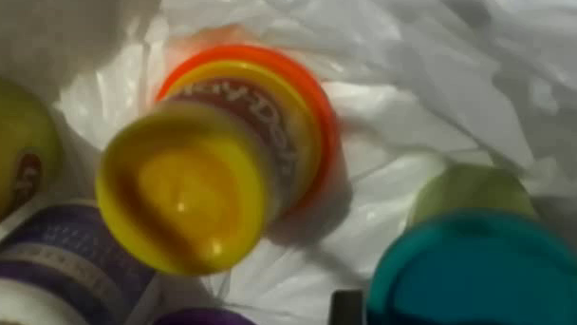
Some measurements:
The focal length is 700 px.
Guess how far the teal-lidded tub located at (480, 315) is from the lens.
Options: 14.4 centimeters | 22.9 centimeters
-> 14.4 centimeters
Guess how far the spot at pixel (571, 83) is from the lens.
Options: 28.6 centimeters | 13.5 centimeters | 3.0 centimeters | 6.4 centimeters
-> 13.5 centimeters
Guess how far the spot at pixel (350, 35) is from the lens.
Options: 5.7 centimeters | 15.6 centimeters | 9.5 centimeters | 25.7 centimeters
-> 15.6 centimeters
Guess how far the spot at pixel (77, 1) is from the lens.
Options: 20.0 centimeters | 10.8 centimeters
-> 20.0 centimeters
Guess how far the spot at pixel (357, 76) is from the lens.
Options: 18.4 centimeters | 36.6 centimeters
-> 18.4 centimeters
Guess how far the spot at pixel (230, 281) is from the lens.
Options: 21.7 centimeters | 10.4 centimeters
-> 21.7 centimeters
